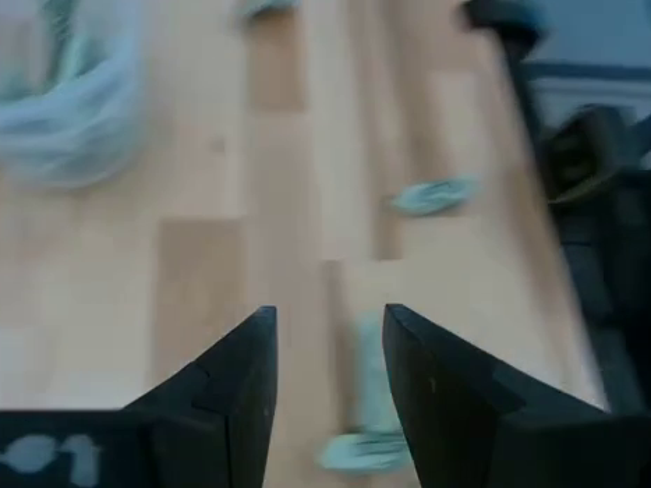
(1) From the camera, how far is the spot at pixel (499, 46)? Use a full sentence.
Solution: In camera coordinates, the spot at pixel (499, 46) has a depth of 34.2 centimetres.
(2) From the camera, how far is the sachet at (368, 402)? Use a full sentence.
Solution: In camera coordinates, the sachet at (368, 402) has a depth of 22.5 centimetres.
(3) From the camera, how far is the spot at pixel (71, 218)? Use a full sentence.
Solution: In camera coordinates, the spot at pixel (71, 218) has a depth of 23.3 centimetres.
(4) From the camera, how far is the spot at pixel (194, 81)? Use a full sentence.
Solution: In camera coordinates, the spot at pixel (194, 81) has a depth of 28.1 centimetres.
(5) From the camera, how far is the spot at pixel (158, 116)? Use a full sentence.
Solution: In camera coordinates, the spot at pixel (158, 116) has a depth of 26.7 centimetres.
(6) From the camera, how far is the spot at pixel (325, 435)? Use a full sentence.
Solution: In camera coordinates, the spot at pixel (325, 435) has a depth of 21.6 centimetres.
